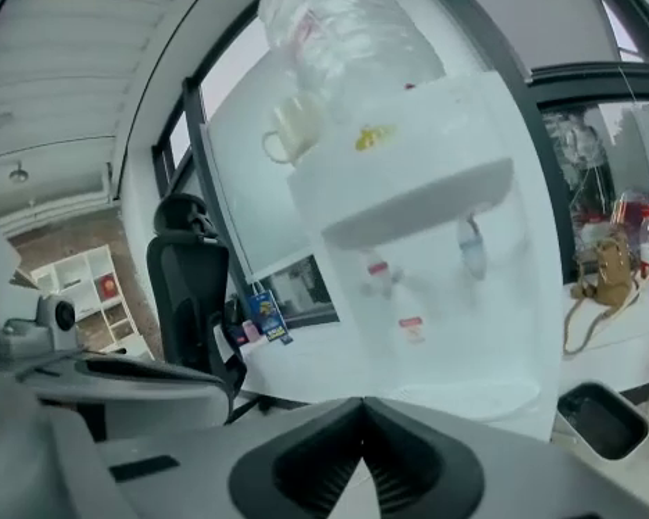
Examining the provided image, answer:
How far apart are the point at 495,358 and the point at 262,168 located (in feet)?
4.384

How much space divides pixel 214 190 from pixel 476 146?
1636 millimetres

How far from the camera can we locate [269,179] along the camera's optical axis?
1.196 meters

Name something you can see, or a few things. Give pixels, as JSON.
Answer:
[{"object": "small black tray", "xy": [602, 419]}]

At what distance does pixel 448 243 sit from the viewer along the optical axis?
222mm

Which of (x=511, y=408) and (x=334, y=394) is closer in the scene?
(x=511, y=408)

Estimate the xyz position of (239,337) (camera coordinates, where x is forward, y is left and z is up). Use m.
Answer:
(1.359, 0.598, -0.516)

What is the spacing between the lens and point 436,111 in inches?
6.99

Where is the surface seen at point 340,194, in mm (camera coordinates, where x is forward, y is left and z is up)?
(255, -18, 79)

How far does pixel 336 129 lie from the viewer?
9.48 inches

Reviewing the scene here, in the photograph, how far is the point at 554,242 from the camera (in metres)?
0.137

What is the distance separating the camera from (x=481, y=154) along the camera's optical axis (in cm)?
16.3

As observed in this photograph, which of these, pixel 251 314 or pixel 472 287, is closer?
pixel 472 287

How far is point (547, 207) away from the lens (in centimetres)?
13.7

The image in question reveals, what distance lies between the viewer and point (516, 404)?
15.6 centimetres

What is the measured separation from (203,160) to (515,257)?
5.981 ft

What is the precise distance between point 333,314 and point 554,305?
3.138 feet

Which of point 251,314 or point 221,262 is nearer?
point 221,262
